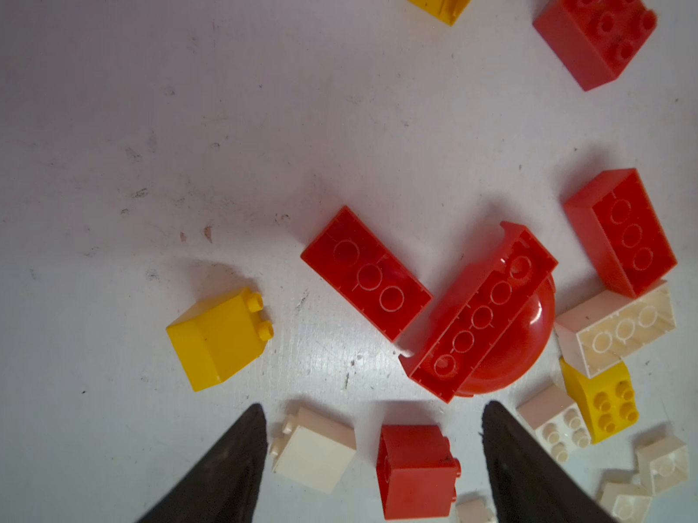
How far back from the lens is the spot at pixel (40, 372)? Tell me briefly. Looks like 16.3 centimetres.
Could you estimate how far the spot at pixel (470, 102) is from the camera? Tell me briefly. The spot at pixel (470, 102) sits about 15.2 centimetres away.
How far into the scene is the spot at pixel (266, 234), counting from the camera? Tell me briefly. Roughly 15.8 centimetres from the viewpoint.
